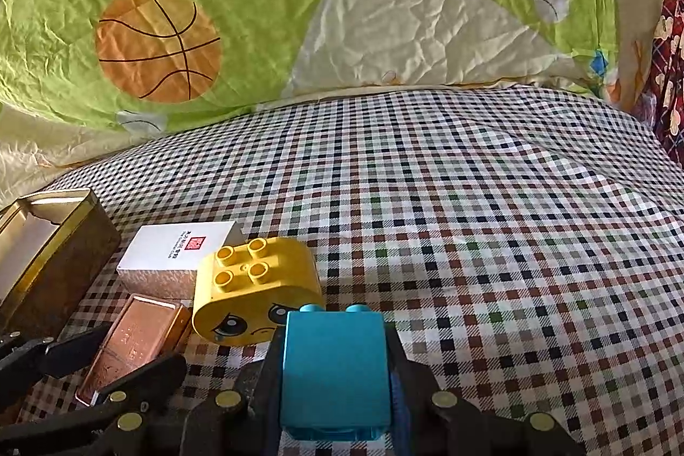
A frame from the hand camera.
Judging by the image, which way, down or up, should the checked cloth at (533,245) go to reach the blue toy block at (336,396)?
Down

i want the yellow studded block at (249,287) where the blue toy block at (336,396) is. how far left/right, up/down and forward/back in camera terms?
3.5 cm right, 2.6 cm down, 4.7 cm back

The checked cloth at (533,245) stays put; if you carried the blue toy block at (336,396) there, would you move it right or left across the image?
Right

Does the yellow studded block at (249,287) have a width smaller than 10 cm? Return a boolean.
True

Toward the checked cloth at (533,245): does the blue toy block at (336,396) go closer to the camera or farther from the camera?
Farther

